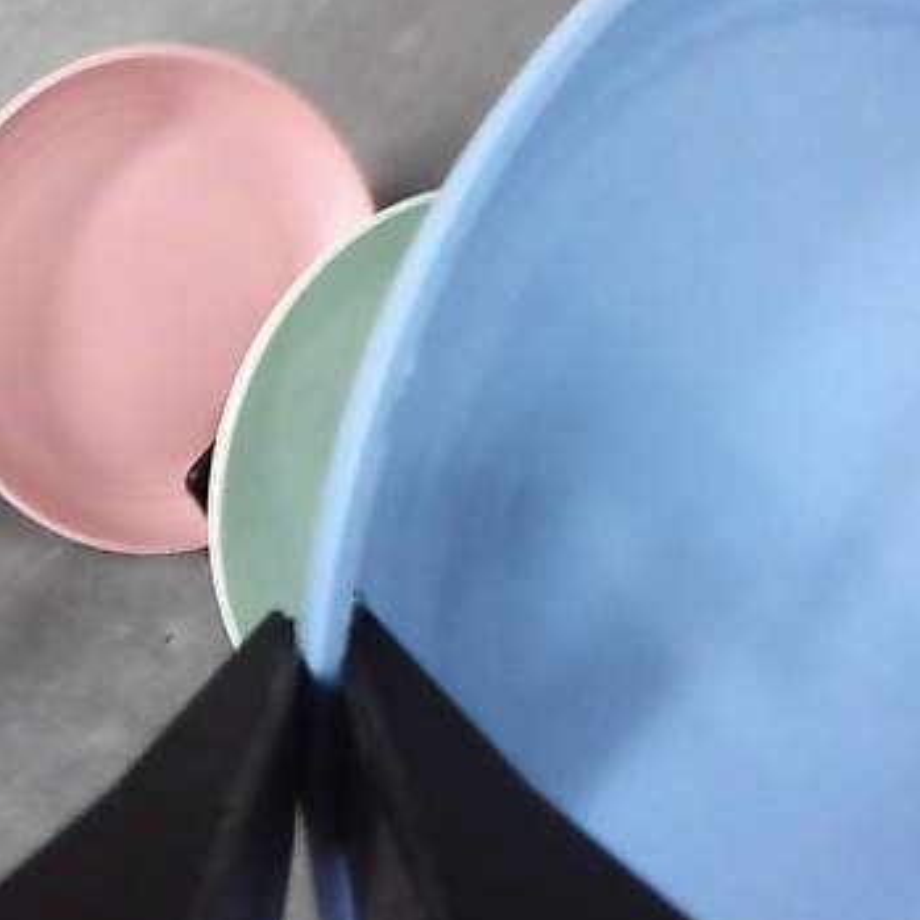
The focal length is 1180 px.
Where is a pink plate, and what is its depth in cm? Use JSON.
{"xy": [138, 209], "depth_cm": 49.0}
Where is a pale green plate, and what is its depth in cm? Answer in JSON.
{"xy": [288, 394], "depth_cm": 37.4}
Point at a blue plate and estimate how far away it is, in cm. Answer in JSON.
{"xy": [734, 473], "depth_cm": 17.0}
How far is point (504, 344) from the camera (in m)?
0.149
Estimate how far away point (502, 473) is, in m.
0.151
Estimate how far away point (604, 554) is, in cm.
16.1
